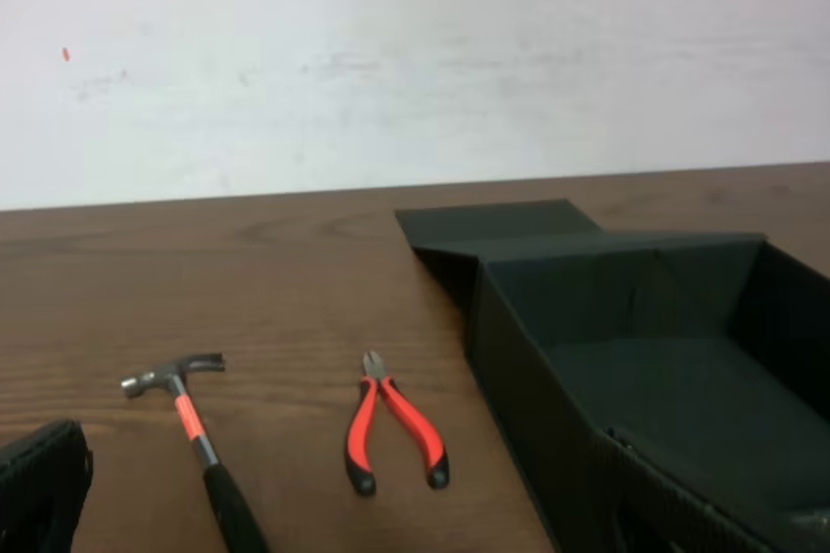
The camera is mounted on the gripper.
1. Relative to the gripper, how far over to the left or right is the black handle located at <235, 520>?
left: 5.1 centimeters
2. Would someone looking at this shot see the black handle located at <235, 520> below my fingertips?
yes
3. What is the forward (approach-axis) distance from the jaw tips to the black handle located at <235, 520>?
approx. 10.1 centimeters
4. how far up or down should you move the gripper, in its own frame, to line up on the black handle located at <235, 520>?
down: 15.0 centimeters
